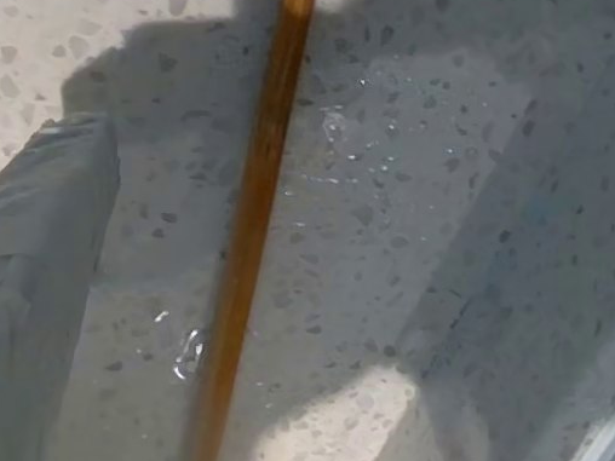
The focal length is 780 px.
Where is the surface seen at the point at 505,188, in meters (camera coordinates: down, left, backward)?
(-0.010, -0.044, -0.173)

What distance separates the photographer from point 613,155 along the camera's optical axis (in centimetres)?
16.4

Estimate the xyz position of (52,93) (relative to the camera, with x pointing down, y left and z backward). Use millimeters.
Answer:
(-25, 47, -145)

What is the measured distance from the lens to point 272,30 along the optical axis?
0.15 m

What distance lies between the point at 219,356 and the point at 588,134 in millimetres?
94

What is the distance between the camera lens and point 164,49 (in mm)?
145

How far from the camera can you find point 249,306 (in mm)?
175

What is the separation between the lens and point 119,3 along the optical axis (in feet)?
0.46

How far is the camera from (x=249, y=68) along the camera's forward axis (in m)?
0.15

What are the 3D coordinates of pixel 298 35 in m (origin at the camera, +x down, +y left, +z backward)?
(-0.037, 0.002, -0.146)

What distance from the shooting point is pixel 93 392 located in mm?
178

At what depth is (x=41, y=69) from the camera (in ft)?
0.47

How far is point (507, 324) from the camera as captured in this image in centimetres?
17.7
